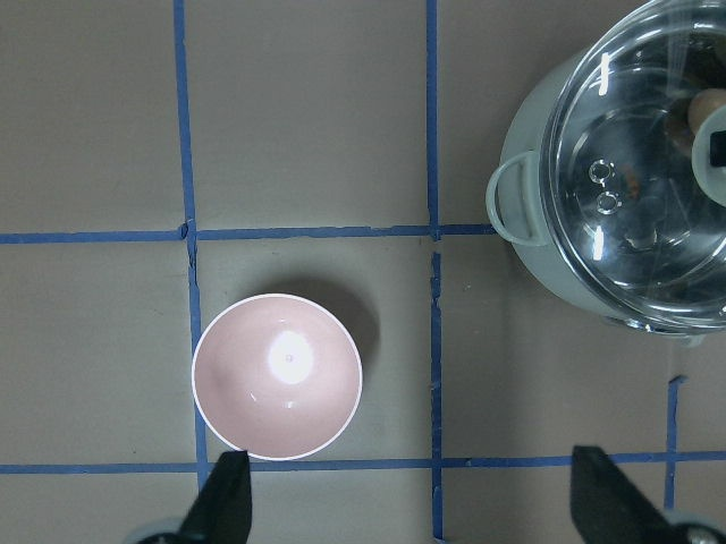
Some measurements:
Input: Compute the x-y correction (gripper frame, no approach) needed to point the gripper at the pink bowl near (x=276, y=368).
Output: 10.5 centimetres to the left and 7.8 centimetres down
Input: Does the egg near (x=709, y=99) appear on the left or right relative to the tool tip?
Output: right
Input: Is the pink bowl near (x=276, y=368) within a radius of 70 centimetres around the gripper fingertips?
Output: yes
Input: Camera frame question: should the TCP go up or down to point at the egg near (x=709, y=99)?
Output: up
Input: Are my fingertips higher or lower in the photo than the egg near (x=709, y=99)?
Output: lower
